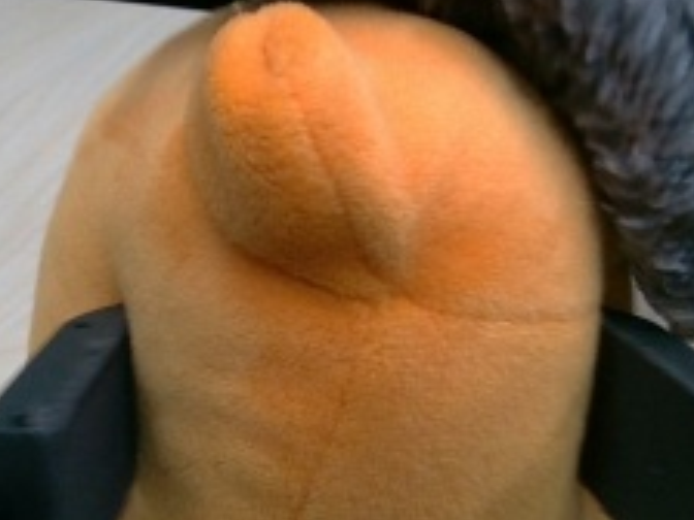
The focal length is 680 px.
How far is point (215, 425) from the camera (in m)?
0.078
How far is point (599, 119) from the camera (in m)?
0.079
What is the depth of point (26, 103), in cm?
37.4
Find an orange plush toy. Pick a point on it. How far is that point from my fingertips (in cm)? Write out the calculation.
Where the fingertips would meet: pixel (351, 348), depth ≈ 11.4 cm
Orange plush toy: pixel (342, 230), depth ≈ 7.0 cm
Forward = object depth - fingertip depth = 7.0 - 11.4 = -4.4 cm
Right of the fingertips ≈ -0.5 cm
Down from the fingertips ≈ -1.5 cm
Distance = sqrt(forward^2 + right^2 + down^2) = sqrt((-4.4)^2 + (-0.5)^2 + (-1.5)^2) = 4.7 cm
